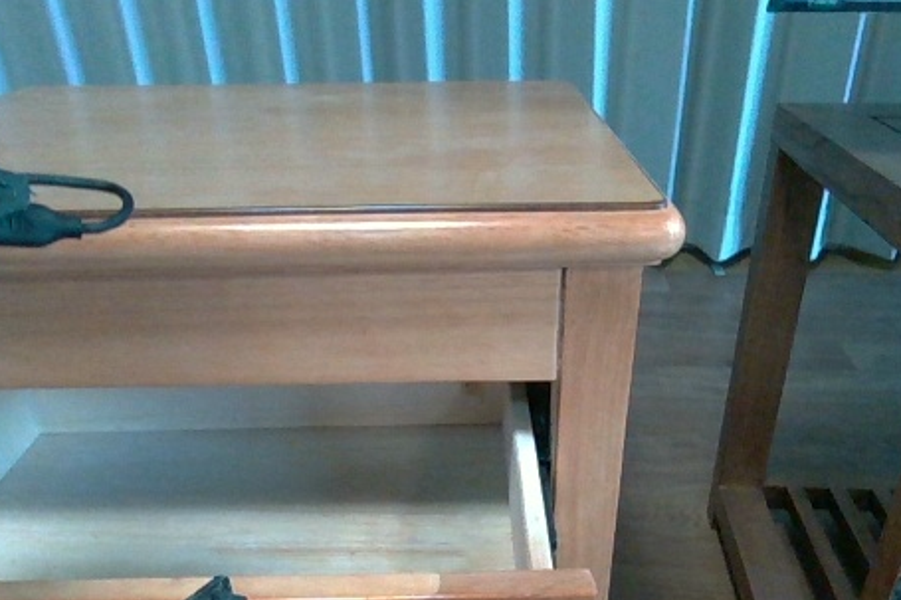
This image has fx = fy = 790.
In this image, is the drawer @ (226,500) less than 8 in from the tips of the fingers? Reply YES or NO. NO
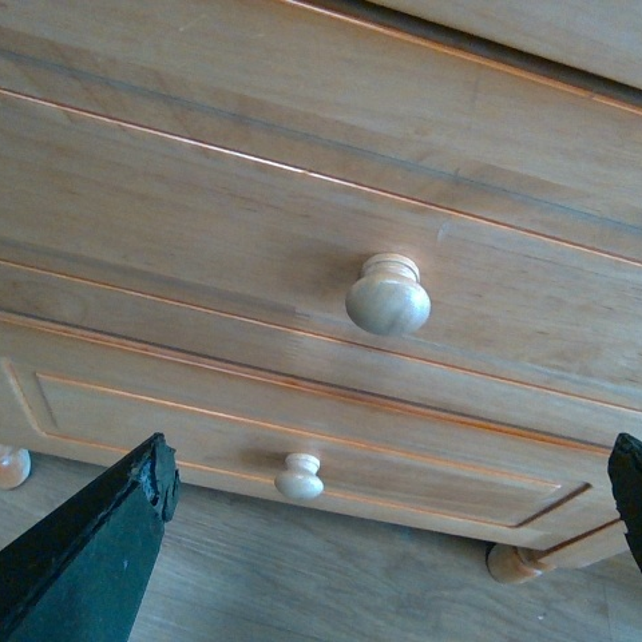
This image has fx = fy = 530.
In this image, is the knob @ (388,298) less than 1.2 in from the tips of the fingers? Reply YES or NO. NO
